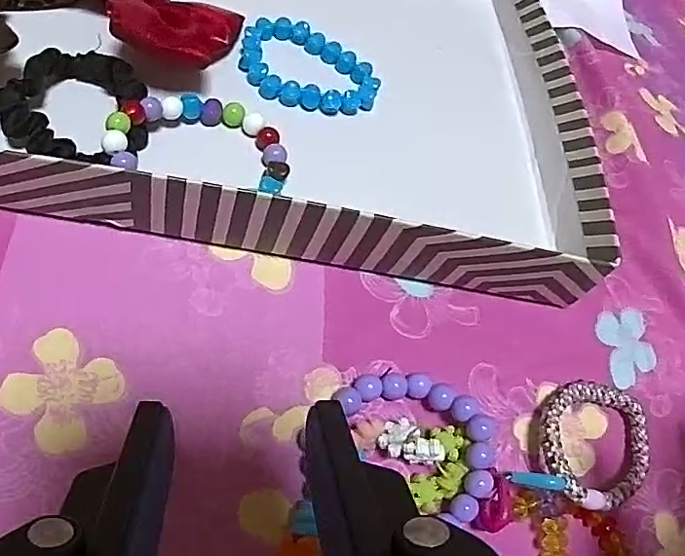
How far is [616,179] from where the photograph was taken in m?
0.302

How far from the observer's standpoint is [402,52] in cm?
30.0

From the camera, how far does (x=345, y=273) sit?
0.739 feet

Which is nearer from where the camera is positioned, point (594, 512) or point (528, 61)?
point (594, 512)

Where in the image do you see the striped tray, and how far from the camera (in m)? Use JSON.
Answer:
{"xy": [563, 119], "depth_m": 0.272}

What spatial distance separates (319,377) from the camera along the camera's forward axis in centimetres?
20.2

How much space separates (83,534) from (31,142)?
176 mm

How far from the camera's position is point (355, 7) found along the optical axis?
12.11 inches

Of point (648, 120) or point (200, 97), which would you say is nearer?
point (200, 97)

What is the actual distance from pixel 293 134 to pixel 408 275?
3.08 inches

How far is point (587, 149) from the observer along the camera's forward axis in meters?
0.253

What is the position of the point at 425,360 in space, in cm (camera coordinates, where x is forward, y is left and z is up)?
(21.8, -3.1, -3.0)

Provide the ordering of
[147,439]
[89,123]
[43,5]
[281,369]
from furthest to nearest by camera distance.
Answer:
[43,5] → [89,123] → [281,369] → [147,439]

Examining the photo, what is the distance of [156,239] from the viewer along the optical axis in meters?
0.209

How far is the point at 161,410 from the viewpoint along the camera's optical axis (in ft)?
0.363

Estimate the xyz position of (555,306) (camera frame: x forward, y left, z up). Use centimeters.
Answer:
(24.7, -9.2, -1.2)

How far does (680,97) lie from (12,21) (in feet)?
1.450

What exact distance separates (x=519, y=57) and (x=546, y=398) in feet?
0.642
